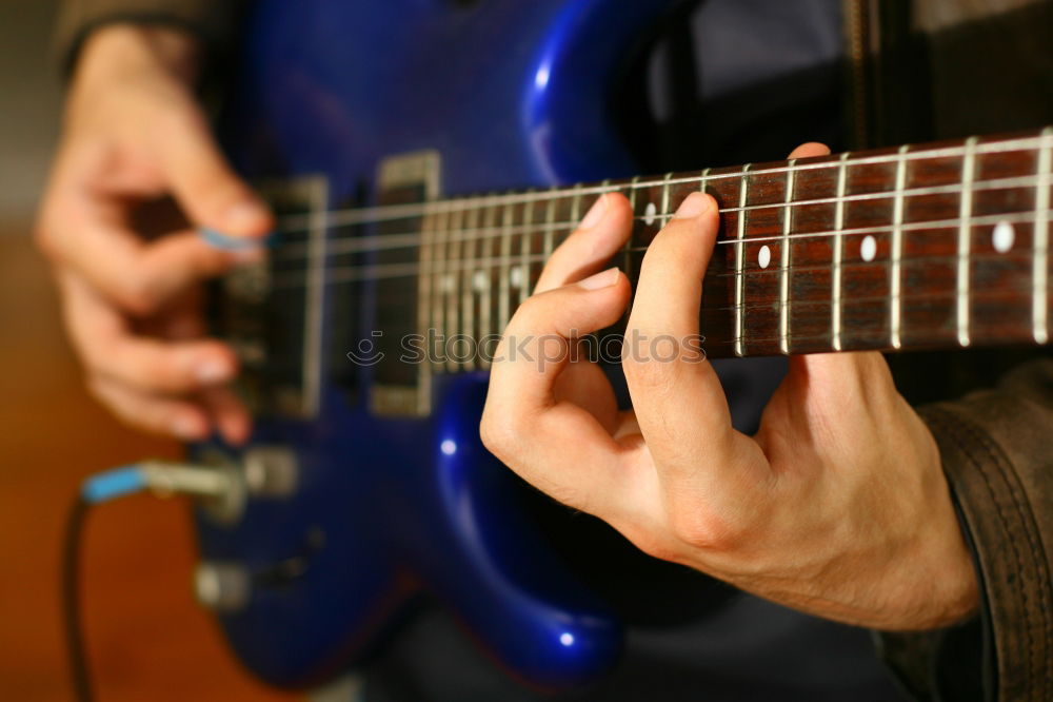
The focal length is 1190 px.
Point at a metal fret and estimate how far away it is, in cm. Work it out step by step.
Location: (966, 240)
Edges: (961, 344), (970, 137)
Size in the image = sqrt((970 - 961)**2 + (344 - 137)**2) = 207 px
Actual size ~ 4.9 cm
Distance = focal length * actual size / size in the image = 1190 * 4.9 / 207 = 28.2 cm
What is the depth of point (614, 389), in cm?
37.6
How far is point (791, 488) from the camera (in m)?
0.328
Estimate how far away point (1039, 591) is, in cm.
33.6
